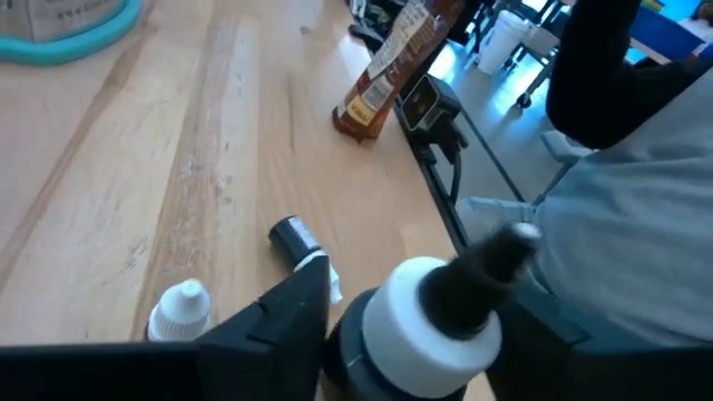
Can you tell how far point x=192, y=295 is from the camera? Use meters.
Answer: 0.112 m.
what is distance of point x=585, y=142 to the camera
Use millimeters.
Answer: 610 mm.
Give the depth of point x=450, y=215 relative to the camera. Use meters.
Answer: 0.288 m.
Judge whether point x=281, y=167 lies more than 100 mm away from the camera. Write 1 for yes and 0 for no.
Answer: 1
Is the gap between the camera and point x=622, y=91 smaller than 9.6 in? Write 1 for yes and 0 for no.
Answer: 0
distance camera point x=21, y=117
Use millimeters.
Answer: 178 mm.
